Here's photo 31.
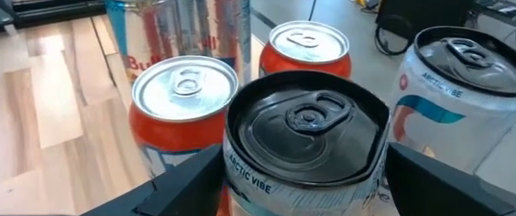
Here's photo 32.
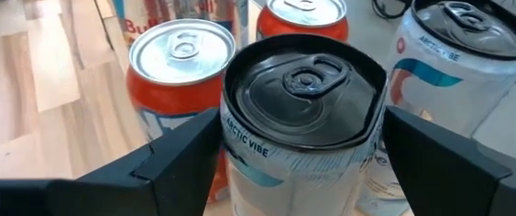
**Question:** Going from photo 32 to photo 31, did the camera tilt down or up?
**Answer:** up

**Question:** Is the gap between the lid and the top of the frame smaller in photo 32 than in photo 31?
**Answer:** yes

